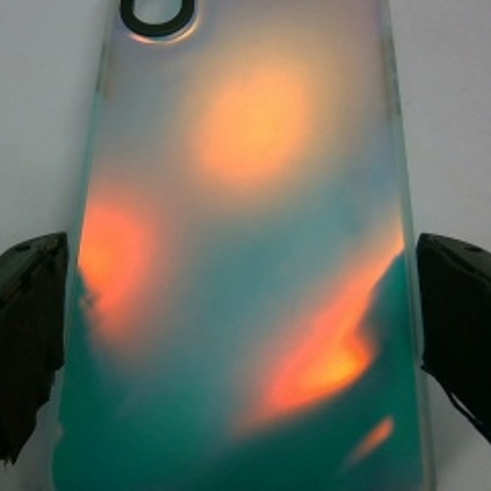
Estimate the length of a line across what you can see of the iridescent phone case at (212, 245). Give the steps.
Physical size ≈ 6.4 cm
Edges: (80, 245), (410, 245)
Apparent size = 410 - 80 = 330 px
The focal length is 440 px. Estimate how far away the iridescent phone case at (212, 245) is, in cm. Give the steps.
Depth = focal length · physical size / apparent size = 440 · 6.4 / 330 = 8.5 cm
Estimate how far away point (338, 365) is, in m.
0.078
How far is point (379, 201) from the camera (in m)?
0.088
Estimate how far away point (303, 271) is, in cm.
8.3
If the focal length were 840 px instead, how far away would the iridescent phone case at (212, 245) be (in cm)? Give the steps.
Depth = focal length · physical size / apparent size = 840 · 6.4 / 330 = 16.3 cm
